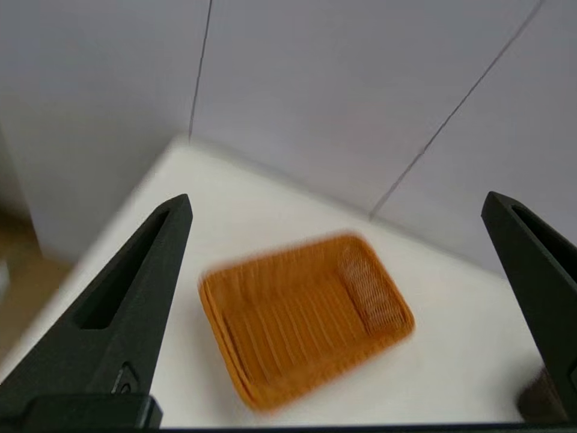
How far back from the spot at x=541, y=29 is the spot at x=18, y=293 along the optical axis in cm? Return JSON. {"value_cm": 74.9}
how much further back is the spot at x=62, y=152 compared to the spot at x=378, y=234
Give it in cm. Return JSON. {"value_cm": 12.6}
how far away is the spot at x=506, y=383 from the camera in this shot
Give it in cm. Return JSON. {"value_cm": 67.5}
